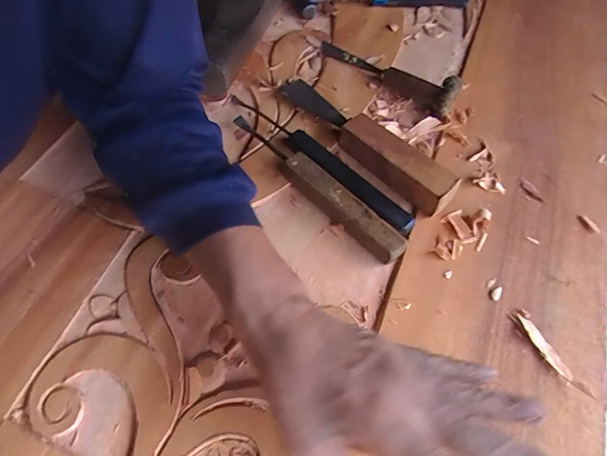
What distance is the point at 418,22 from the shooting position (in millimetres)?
541

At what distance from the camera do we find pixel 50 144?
383mm

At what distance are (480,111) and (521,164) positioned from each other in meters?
0.08

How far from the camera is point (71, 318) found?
314 millimetres

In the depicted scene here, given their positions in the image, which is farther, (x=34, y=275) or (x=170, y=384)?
(x=34, y=275)

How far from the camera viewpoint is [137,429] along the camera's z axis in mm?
278

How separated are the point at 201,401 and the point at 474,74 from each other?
47.9 centimetres

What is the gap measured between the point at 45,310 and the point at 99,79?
186mm

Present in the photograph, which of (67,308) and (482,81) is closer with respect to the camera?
(67,308)

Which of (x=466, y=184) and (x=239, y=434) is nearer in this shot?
(x=239, y=434)

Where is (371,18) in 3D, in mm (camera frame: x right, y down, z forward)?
(93, -286, 534)

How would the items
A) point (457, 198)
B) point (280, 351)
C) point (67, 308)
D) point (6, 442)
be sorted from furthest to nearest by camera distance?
point (457, 198) → point (67, 308) → point (6, 442) → point (280, 351)

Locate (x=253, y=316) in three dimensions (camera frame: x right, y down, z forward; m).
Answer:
(-0.031, 0.055, 0.246)

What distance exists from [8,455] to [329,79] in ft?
1.50

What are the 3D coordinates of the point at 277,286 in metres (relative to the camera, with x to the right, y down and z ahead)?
(-0.017, 0.039, 0.258)

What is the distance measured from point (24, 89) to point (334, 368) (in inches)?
11.25

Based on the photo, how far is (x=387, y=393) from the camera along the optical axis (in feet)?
0.73

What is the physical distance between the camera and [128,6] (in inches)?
10.09

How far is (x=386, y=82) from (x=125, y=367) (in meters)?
0.40

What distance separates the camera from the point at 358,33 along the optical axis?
51.0 centimetres

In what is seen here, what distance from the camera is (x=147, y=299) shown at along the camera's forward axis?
0.33 m

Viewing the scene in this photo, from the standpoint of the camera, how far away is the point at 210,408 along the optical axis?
0.947 ft

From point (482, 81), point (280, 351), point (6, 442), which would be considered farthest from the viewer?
point (482, 81)
